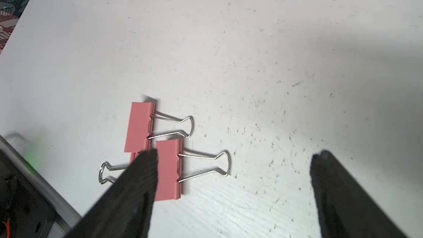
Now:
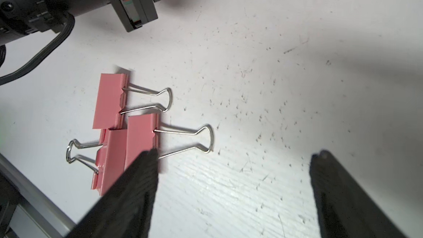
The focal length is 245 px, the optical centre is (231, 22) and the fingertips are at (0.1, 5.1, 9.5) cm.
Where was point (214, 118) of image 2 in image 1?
[232, 144]
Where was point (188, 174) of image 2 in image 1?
[208, 195]
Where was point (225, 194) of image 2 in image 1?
[242, 215]
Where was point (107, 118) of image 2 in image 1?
[137, 143]
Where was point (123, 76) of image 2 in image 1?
[151, 105]
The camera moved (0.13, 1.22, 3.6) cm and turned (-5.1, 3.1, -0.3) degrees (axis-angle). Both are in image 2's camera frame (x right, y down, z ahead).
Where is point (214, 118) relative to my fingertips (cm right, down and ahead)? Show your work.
Same point in image 1: (232, 144)
Lens distortion: small
Corrected for the turn = (232, 144) rotated by (5.1, -3.1, 0.3) degrees = (218, 118)
Parallax in x = 218 − 214 = 4 px, too small to triangulate
Depth by eye ≈ 21.7 cm
Right of the camera ≈ -1.5 cm
Down from the camera ≈ 7.9 cm
From the fingertips = (right, down, depth) − fingertips = (-1.5, 7.9, 21.7) − (0.1, 5.1, 9.5) = (-1.6, 2.8, 12.2) cm
Would the fingertips close on that exact spot? no
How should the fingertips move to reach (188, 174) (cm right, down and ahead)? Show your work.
Same point in image 1: (208, 195)
Lens distortion: small
Corrected for the turn = (208, 195) rotated by (5.1, -3.1, 0.3) degrees = (195, 165)
Parallax in y = 165 − 174 = -9 px, too small to triangulate
Depth by eye ≈ 21.2 cm
Right of the camera ≈ -3.8 cm
Down from the camera ≈ 12.2 cm
From the fingertips = (right, down, depth) − fingertips = (-3.8, 12.2, 21.2) − (0.1, 5.1, 9.5) = (-3.9, 7.1, 11.7) cm
Would the fingertips close on that exact spot? no
